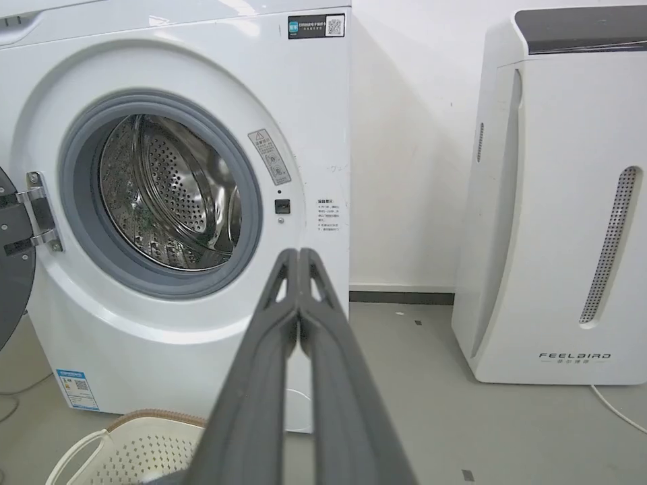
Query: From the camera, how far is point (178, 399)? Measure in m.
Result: 0.62 m
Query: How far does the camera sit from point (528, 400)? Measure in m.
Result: 0.75 m
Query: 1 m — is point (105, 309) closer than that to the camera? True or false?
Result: True
